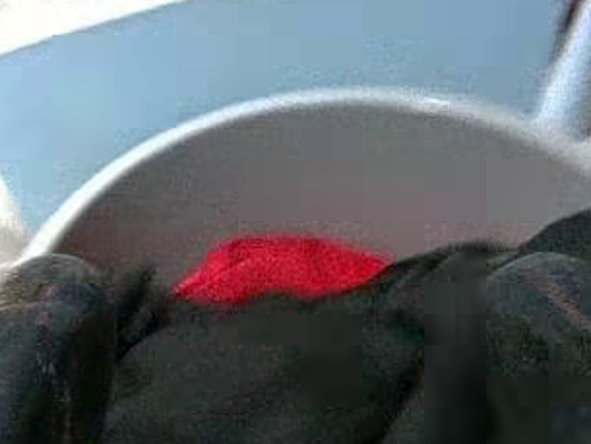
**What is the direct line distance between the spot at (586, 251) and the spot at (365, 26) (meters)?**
0.201

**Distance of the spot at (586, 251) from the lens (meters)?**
0.332

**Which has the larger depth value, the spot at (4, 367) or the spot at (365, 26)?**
spot at (365, 26)

